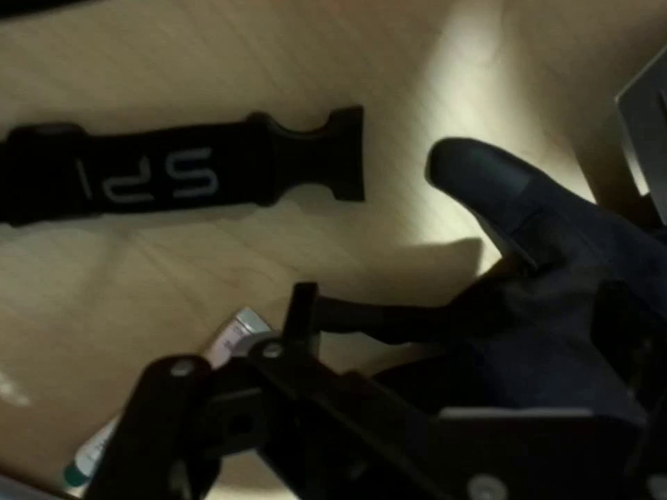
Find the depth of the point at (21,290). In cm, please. Approximately 19.7cm.
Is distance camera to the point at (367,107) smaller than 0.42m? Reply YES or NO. YES
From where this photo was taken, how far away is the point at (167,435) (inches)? 3.5in from the camera.
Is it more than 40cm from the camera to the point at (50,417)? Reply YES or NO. NO
